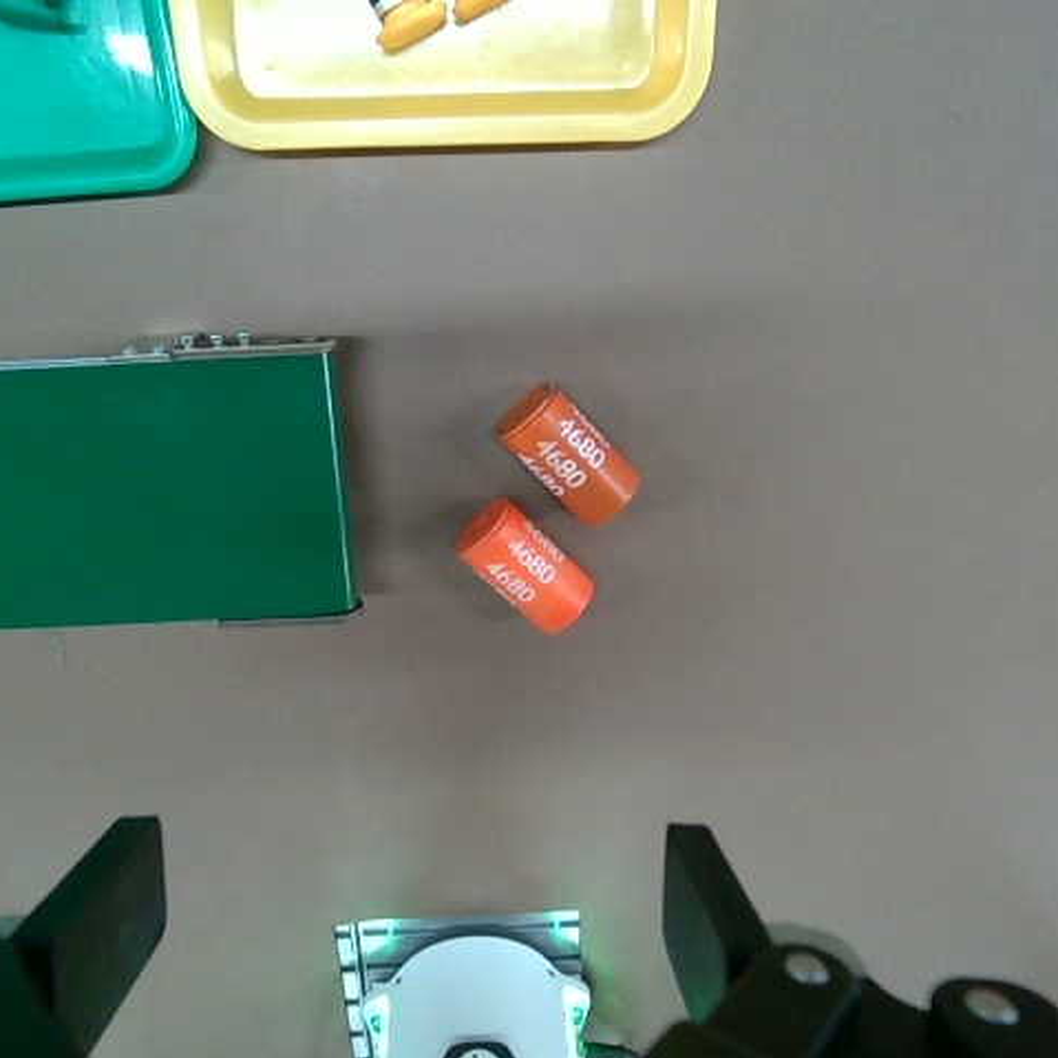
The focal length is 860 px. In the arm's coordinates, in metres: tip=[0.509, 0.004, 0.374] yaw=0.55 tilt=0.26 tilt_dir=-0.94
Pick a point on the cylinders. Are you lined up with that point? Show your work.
Cylinders: pixel (526, 566)
Going straight down, the gripper lands at: (440, 405)
Offset right in the image ~ 0.050 m
Offset up in the image ~ -0.092 m
Image right, in the arm's axes = (cos(yaw), sin(yaw)) = (cos(0.55), sin(0.55)) = (0.853, 0.523)
Image up, in the arm's axes = (-sin(yaw), cos(yaw)) = (-0.523, 0.853)
Move = offset right * image right + offset up * image up = 0.050 * (0.853, 0.523) + (-0.092) * (-0.523, 0.853) = (0.091, -0.052) m
Goal = tip + move = (0.509, 0.004) + (0.091, -0.052) = (0.600, -0.048) m
Length of the move = sqrt(0.091**2 + (-0.052)**2) = 0.105 m
Lined up (within 0.02 m)? 0.105 >= 0.02, so no
